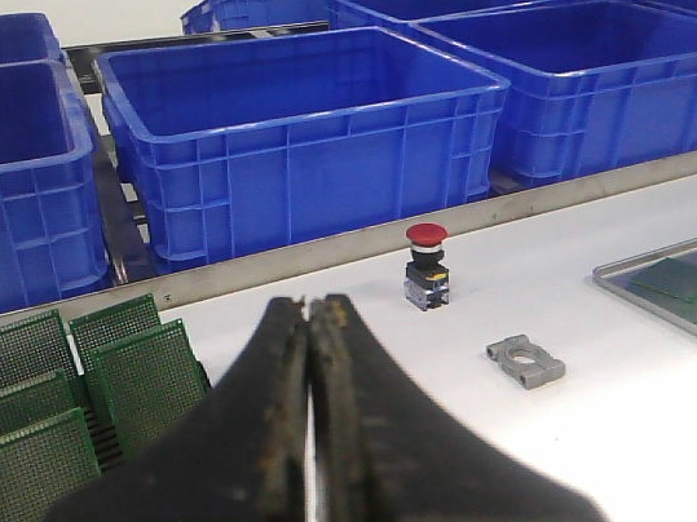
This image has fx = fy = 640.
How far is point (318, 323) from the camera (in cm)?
10.4
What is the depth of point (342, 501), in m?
0.072
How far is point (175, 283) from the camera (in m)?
0.621
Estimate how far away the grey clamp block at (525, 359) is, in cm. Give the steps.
True size ≈ 5.2 cm
Opposite edges: (502, 341), (551, 381)
Size in pixels = √((551 − 502)² + (381 − 341)²) = 63 px
Depth = focal length × true size ÷ size in pixels = 640 × 5.2 ÷ 63 = 52.8 cm
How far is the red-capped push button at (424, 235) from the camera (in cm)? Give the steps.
True size ≈ 3.7 cm
Opposite edges: (406, 235), (448, 235)
Size in pixels = 448 − 406 = 42 px
Depth = focal length × true size ÷ size in pixels = 640 × 3.7 ÷ 42 = 56.4 cm
